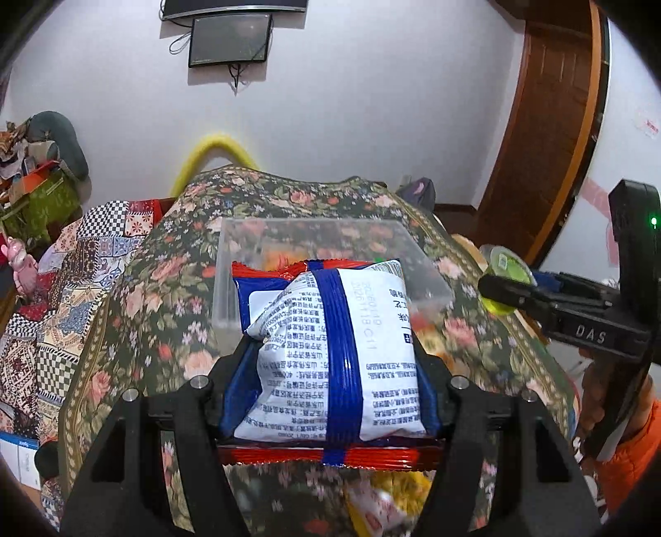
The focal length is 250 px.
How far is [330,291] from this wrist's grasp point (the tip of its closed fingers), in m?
0.048

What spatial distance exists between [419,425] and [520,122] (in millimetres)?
2296

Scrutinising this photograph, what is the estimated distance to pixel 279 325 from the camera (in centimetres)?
8.6

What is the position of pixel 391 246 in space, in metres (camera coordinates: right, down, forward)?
(0.093, -0.031, 0.386)

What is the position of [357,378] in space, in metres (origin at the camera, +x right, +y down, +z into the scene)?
(0.008, 0.034, 0.073)

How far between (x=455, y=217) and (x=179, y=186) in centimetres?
212.5

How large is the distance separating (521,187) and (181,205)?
216.2 centimetres

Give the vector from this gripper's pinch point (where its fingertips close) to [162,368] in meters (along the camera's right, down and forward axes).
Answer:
(-0.179, 0.072, 0.079)

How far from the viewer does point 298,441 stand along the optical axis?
0.216 feet

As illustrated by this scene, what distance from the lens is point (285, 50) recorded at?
0.935m

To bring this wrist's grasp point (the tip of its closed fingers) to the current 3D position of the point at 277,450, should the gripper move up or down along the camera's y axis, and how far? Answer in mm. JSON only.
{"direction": "down", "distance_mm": 26}

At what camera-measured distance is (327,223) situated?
0.338 metres

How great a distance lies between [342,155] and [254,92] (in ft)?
2.168

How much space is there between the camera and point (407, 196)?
1501 mm

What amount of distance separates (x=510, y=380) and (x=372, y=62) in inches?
61.43

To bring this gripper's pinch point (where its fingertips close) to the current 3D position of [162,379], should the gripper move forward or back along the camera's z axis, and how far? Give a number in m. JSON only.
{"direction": "forward", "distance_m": 0.071}

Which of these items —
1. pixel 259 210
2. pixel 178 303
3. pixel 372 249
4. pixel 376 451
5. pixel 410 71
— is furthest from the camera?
pixel 410 71

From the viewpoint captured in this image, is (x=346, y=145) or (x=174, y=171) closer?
(x=174, y=171)

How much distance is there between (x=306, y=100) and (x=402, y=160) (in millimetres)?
786

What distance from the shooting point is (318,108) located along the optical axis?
3.991 feet

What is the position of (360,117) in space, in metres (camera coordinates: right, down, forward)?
(0.170, -0.891, 1.317)

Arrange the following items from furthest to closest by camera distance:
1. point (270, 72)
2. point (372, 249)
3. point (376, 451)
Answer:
point (270, 72) > point (372, 249) > point (376, 451)

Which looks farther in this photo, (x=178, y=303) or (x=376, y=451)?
(x=178, y=303)

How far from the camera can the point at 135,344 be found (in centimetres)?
24.5

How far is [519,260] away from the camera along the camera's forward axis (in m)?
0.174

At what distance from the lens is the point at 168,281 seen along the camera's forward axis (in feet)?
0.989
